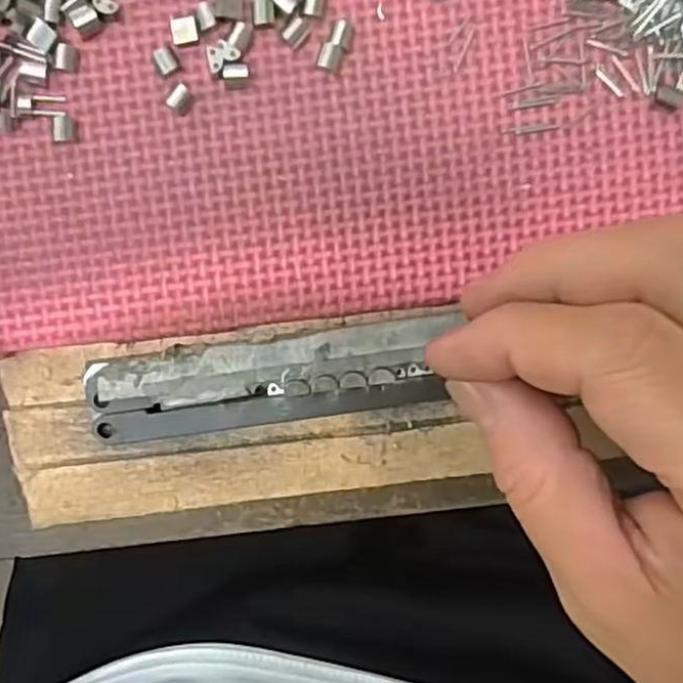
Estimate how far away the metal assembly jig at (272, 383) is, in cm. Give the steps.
Endpoints: (81, 379), (463, 323)
Actual size ≈ 9.6 cm
Size in pixels = √((463 - 81)² + (379 - 323)²) = 386 px
Focal length ≈ 710 px
Distance from the camera = focal length · actual size / size in pixels = 710 · 9.6 / 386 = 17.7 cm
